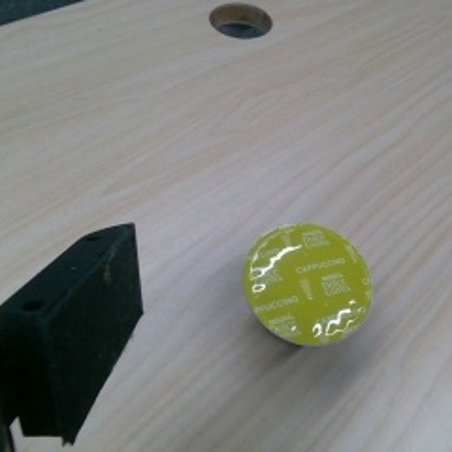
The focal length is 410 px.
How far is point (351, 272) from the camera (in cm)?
16.7
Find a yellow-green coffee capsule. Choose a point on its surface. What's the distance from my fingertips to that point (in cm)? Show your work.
Where the fingertips would meet: pixel (304, 253), depth: about 11.4 cm
Yellow-green coffee capsule: pixel (306, 279), depth: about 16.4 cm
Ahead = object depth - fingertip depth = 16.4 - 11.4 = 5.0 cm
Right of the fingertips: about 0.5 cm
Down from the fingertips: about 1.4 cm
Distance = sqrt(ahead^2 + right^2 + down^2) = sqrt(5.0^2 + 0.5^2 + 1.4^2) = 5.2 cm
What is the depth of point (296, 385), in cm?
17.6
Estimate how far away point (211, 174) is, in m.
0.234
